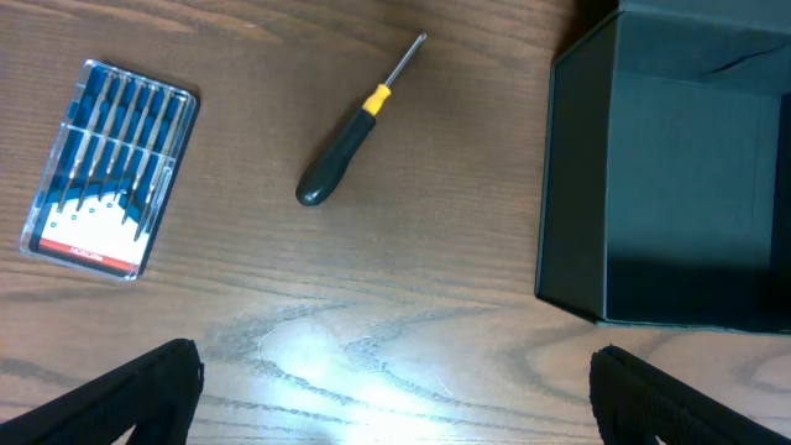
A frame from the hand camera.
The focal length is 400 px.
Operator: In the photo, does the yellow-collared screwdriver near (323, 177) appear to the left of the hand? Write 1 for yes and 0 for no.
Robot: 1
Operator: Report the distance the yellow-collared screwdriver near (323, 177) lies ahead of the fingertips along the gripper's heading.
Robot: 7.2 inches
